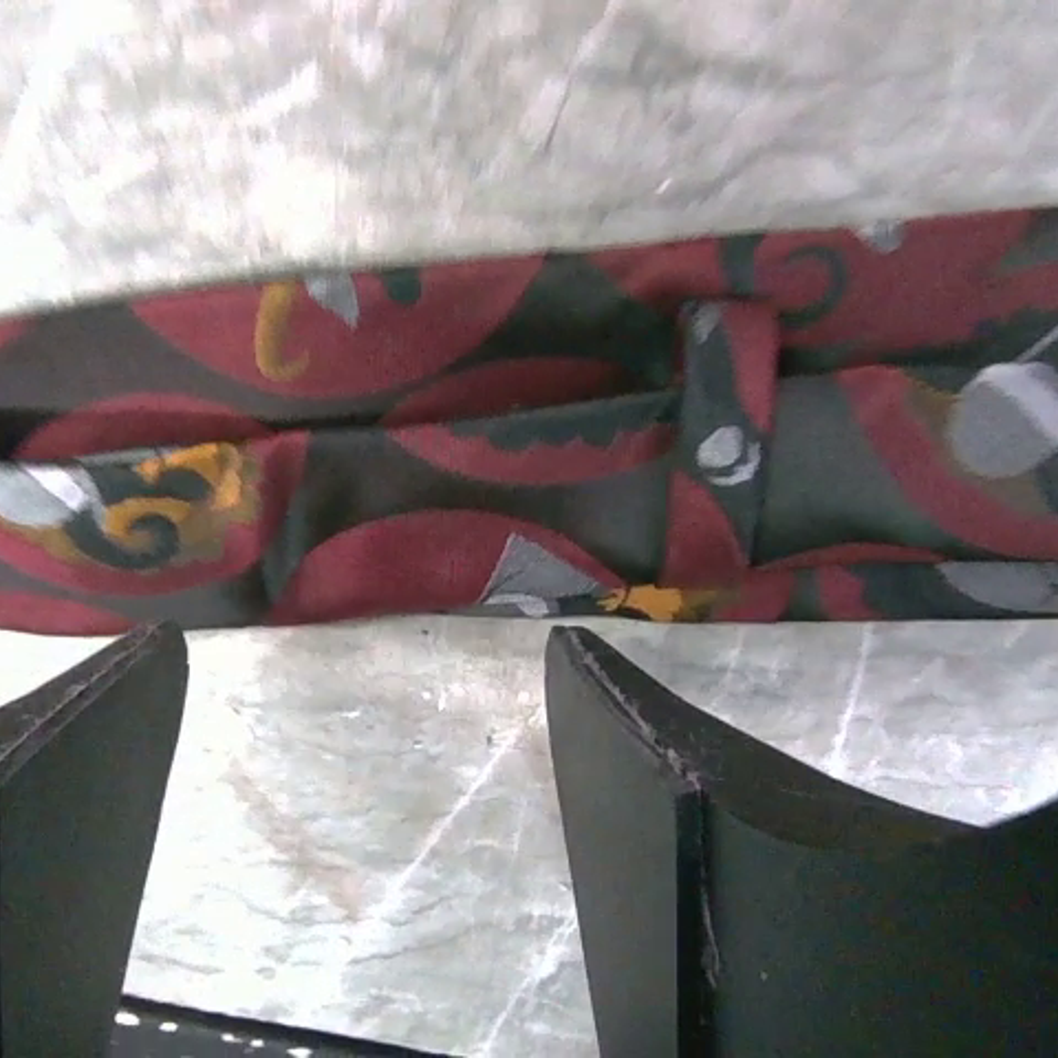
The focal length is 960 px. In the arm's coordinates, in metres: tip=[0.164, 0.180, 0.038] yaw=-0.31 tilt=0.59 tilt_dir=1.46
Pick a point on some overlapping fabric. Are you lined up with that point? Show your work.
Overlapping fabric: at (957, 417)
Where the gripper would land: (382, 602)
Offset right in the image ≈ 0.089 m
Offset up in the image ≈ 0.035 m
Image right, in the arm's axes = (cos(yaw), sin(yaw)) = (cos(-0.31), sin(-0.31)) = (0.952, -0.305)
Image up, in the arm's axes = (-sin(yaw), cos(yaw)) = (0.305, 0.952)
Move = offset right * image right + offset up * image up = 0.089 * (0.952, -0.305) + 0.035 * (0.305, 0.952) = (0.095, 0.006) m
Goal = tip + move = (0.164, 0.180) + (0.095, 0.006) = (0.259, 0.186) m
Distance to move = sqrt(0.095^2 + 0.006^2) = 0.095 m
Lined up (within 0.02 m)? 0.095 >= 0.02, so no
